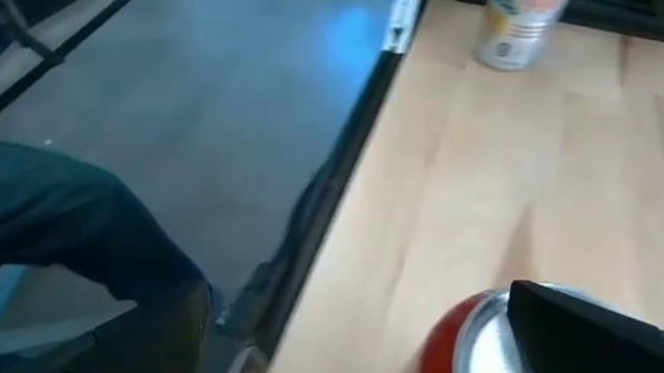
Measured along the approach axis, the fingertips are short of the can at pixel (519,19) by 10.2 inches.
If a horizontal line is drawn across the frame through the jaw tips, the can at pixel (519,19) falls above it.
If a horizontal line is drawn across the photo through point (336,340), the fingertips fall above it.
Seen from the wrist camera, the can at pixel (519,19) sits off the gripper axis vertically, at 3.8 inches up.
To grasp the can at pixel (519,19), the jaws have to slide right.
